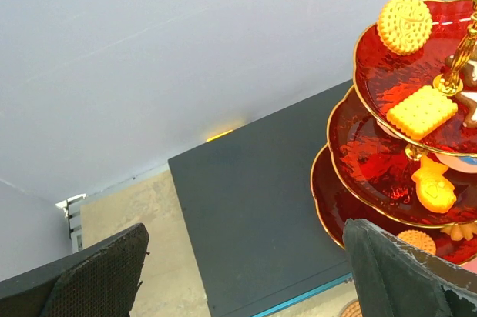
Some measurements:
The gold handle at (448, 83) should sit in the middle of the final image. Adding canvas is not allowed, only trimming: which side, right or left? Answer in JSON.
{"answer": "left"}

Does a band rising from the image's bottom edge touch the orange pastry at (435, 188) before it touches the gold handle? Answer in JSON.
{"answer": "yes"}

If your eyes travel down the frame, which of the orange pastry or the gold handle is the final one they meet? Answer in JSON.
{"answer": "the orange pastry"}

